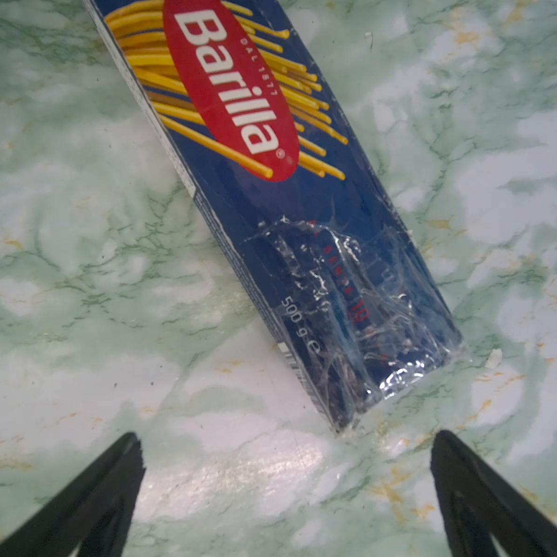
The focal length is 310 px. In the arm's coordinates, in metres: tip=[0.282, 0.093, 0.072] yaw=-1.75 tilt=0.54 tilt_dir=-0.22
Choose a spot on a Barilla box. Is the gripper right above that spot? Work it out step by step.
Barilla box: pixel (216, 64)
Going straight down, the gripper lands at: (279, 386)
Offset right in the picture ≈ -0.025 m
Offset up in the picture ≈ 0.126 m
Picture right, in the arm's axes = (cos(yaw), sin(yaw)) = (cos(-1.75), sin(-1.75)) = (-0.178, -0.984)
Picture up, in the arm's axes = (-sin(yaw), cos(yaw)) = (0.984, -0.178)
Move = offset right × picture right + offset up × picture up = -0.025 × (-0.178, -0.984) + 0.126 × (0.984, -0.178) = (0.128, 0.002) m
New position = tip + move = (0.282, 0.093) + (0.128, 0.002) = (0.410, 0.095) m
Distance to move = √(0.128² + 0.002²) = 0.128 m
Lined up (within 0.02 m)? 0.128 ≥ 0.02, so no
